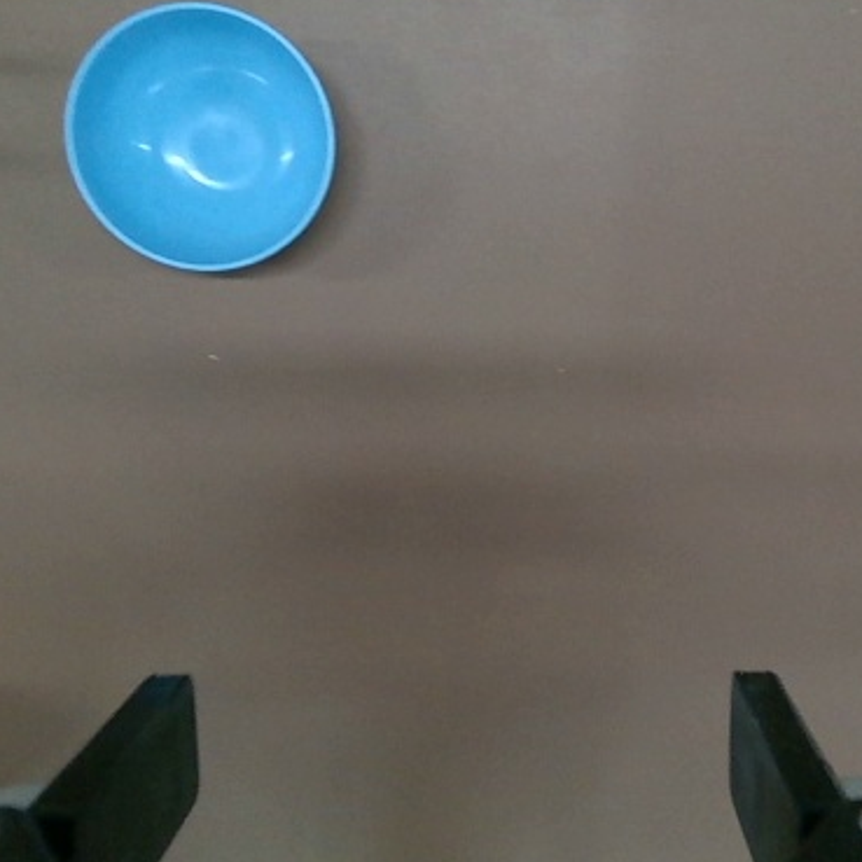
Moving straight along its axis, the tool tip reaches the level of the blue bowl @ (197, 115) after 349 millimeters.
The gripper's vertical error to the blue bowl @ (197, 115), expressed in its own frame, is 161 millimeters up.
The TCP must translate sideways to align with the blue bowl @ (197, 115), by 171 millimeters to the left.
